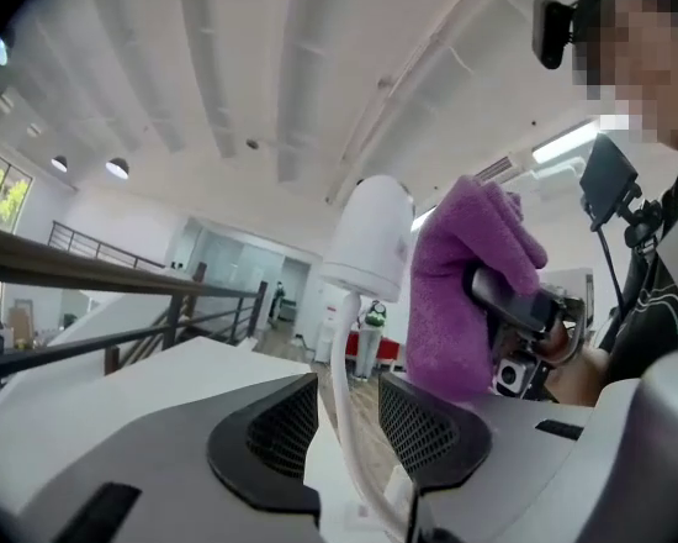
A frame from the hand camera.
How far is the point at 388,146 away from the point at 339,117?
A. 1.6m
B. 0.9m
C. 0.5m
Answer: B
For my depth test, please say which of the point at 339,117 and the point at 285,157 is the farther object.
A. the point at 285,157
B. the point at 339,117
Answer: A
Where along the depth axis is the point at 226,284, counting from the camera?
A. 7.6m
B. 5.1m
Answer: B
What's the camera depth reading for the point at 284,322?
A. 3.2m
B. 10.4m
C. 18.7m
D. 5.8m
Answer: D
